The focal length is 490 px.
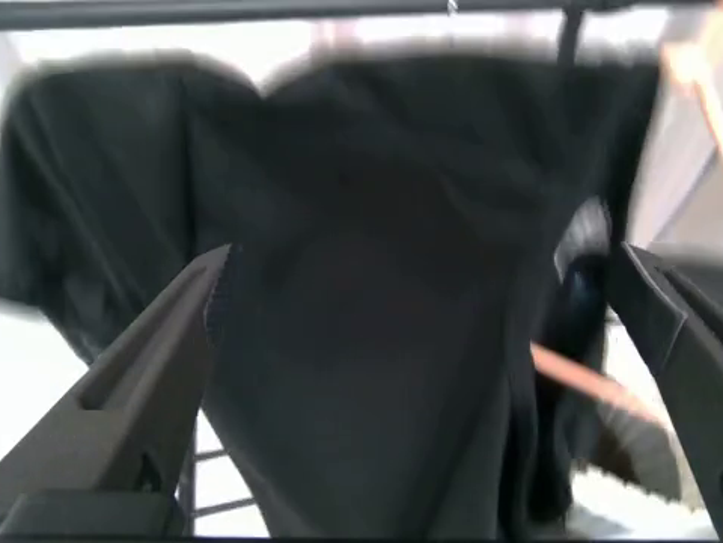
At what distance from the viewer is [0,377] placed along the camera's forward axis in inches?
54.92

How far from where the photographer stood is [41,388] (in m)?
1.374

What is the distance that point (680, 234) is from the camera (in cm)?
161.8

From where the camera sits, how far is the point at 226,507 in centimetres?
117.2

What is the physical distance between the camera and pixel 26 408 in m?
1.336

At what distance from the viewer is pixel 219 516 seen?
3.837 ft

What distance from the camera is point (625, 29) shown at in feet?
3.280

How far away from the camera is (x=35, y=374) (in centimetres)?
140.7
